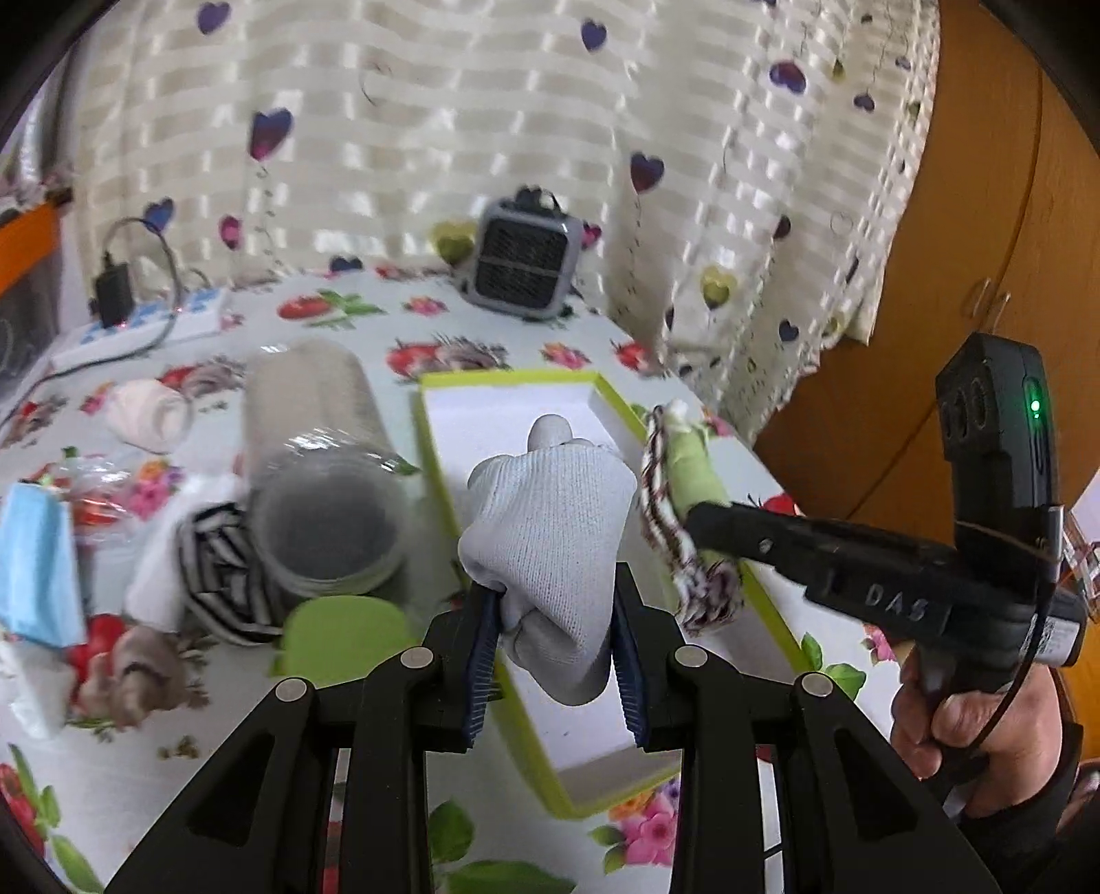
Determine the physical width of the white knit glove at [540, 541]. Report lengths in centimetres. I'd estimate 3.9cm.
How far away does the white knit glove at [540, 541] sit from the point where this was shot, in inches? I'd estimate 3.8in.
